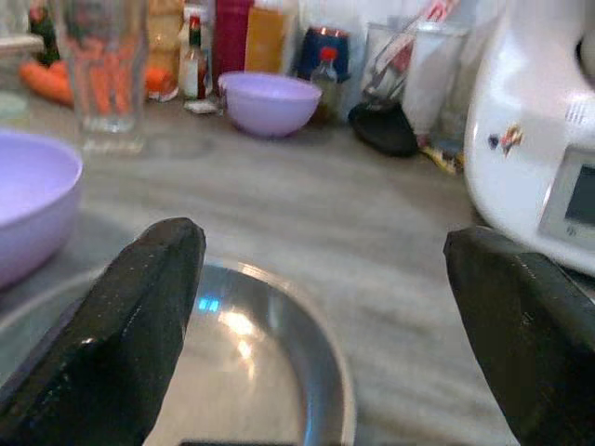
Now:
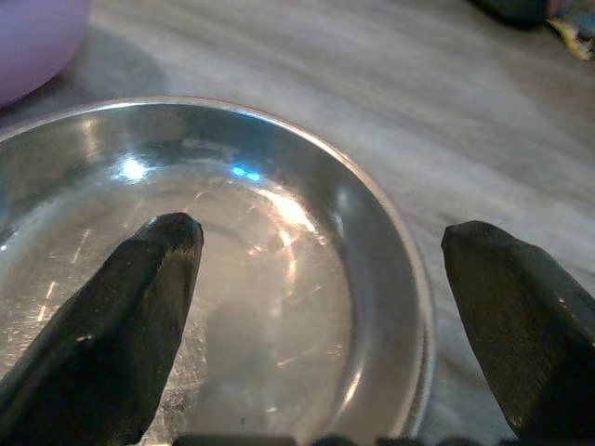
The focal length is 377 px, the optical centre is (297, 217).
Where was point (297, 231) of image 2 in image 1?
[251, 343]
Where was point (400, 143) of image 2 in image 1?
[322, 260]
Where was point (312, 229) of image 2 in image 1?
[262, 340]
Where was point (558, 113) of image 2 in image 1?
[439, 216]
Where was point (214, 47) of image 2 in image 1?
[169, 210]
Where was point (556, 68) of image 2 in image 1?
[433, 182]
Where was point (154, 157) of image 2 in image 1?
hidden
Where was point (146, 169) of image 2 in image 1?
hidden
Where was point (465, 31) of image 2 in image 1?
[362, 165]
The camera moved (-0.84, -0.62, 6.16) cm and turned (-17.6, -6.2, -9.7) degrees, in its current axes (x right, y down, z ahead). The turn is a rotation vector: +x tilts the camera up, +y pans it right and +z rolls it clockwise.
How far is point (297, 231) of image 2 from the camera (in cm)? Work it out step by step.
Same point in image 1: (251, 343)
Lens distortion: small
Without the rotation = (251, 343) rotated by (17.6, 6.2, 9.7) degrees = (284, 217)
Shift in y = 217 − 231 = -14 px
Pixels from centre = 217 − 217 = 0 px
Depth = (focal length × move down − pixels from centre × move ahead) / shift = (377 × (-0.62) − 0 × 6.16) / (-14) = (-233.74 − 0) / (-14) = -233.74 / (-14) = 16.7 cm
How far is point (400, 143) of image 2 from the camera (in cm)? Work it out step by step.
Same point in image 1: (322, 260)
Lens distortion: small
Without the rotation = (322, 260) rotated by (17.6, 6.2, 9.7) degrees = (366, 151)
Shift in x = 366 − 400 = -34 px
Pixels from centre = 366 − 297 = 69 px
Depth = (focal length × move right − pixels from centre × move ahead) / shift = (377 × (-0.84) − 69 × 6.16) / (-34) = (-316.68 − 425.04) / (-34) = -741.72 / (-34) = 21.8 cm
